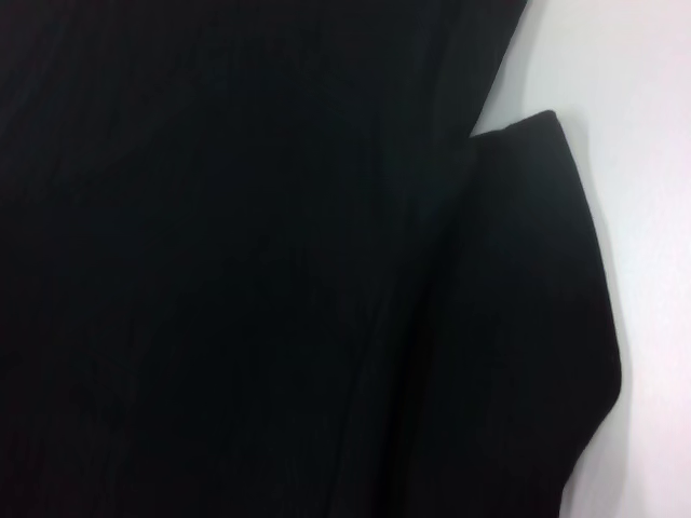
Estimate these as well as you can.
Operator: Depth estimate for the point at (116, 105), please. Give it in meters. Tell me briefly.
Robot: The point at (116, 105) has a depth from the camera of 0.342 meters.
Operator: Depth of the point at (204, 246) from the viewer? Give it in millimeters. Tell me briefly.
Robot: Seen from the camera, the point at (204, 246) lies at a depth of 289 millimeters.
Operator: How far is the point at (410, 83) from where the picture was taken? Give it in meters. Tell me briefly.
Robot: The z-distance from the camera to the point at (410, 83) is 0.278 meters.
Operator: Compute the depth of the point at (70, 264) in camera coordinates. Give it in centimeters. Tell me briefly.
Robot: The range from the camera to the point at (70, 264) is 31.4 centimeters.
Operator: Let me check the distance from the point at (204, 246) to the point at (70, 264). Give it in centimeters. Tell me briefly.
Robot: As the crow flies, the point at (204, 246) to the point at (70, 264) is 7.3 centimeters.
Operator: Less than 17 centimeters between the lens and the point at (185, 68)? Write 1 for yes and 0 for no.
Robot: 0
